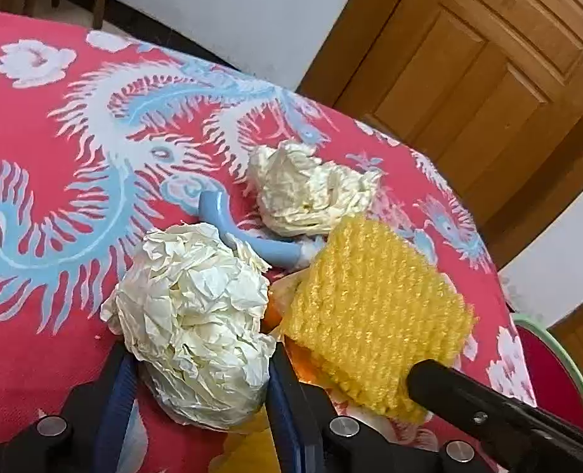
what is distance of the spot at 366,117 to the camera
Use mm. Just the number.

1555

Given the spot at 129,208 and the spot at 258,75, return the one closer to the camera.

spot at 129,208

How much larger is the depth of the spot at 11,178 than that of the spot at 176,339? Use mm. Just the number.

51

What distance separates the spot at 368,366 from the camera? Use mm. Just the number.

154

